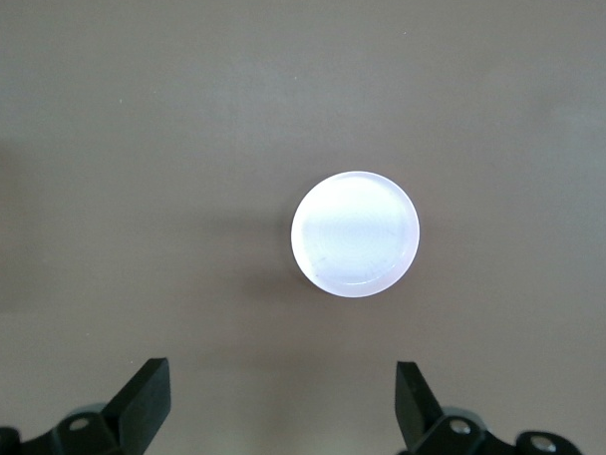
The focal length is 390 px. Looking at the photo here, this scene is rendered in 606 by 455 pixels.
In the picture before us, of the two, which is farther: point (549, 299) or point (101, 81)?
point (549, 299)

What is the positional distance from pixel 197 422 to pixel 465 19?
0.72m

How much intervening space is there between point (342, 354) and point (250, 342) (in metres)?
0.14

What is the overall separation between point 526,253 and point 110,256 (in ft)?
2.06

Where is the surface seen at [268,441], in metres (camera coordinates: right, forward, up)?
(-0.056, 0.628, -0.351)

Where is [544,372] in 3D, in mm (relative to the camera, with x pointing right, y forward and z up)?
(396, 616, -238)

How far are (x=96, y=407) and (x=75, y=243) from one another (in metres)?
0.26

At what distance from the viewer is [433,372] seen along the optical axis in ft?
2.01

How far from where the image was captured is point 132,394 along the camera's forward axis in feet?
0.40

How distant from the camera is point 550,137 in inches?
21.72

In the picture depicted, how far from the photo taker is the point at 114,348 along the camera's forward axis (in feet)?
1.96

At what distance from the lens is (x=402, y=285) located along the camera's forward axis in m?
0.59

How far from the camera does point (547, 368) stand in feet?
2.02

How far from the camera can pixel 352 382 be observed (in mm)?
613

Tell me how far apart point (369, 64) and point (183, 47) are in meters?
0.25

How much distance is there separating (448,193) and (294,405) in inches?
16.16

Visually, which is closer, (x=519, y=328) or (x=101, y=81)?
(x=101, y=81)

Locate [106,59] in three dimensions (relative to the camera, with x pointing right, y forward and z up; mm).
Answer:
(-266, 525, 227)

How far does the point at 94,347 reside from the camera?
595 mm

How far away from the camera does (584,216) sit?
1.878 ft

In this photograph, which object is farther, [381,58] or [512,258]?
[512,258]
